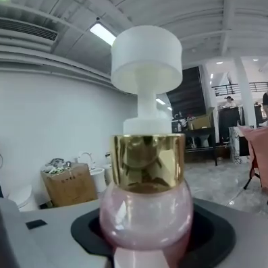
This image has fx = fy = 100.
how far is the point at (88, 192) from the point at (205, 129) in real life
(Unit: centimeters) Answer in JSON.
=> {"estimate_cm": 253}
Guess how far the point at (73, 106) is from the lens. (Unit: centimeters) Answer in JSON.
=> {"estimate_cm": 229}
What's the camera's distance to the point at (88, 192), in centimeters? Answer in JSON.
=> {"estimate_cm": 133}
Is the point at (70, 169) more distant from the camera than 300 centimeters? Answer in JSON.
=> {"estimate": false}
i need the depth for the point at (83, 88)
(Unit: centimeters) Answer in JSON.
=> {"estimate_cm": 257}
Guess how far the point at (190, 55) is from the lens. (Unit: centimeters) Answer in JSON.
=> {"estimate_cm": 221}
